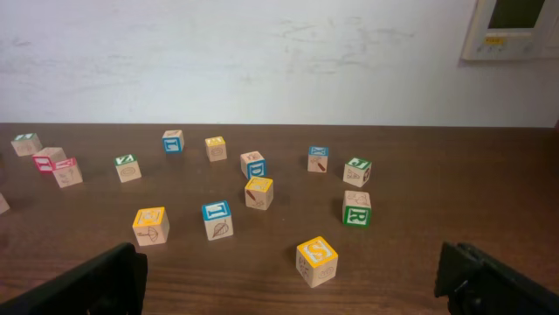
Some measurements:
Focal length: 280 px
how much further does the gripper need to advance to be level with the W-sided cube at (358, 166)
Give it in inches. About 11.6 inches, forward only.
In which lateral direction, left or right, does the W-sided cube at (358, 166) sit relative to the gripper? Right, judging by the image.
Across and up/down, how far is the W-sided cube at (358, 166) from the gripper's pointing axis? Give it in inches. The sideways and vertical offset from the gripper's axis to the W-sided cube at (358, 166) is 4.5 inches right and 4.4 inches down.
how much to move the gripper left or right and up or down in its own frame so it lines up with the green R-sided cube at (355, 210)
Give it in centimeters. The alignment correction needed for the green R-sided cube at (355, 210) in the gripper's frame is 9.2 centimeters right and 12.7 centimeters down.
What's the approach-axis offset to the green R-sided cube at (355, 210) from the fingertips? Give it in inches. The green R-sided cube at (355, 210) is 8.2 inches ahead.
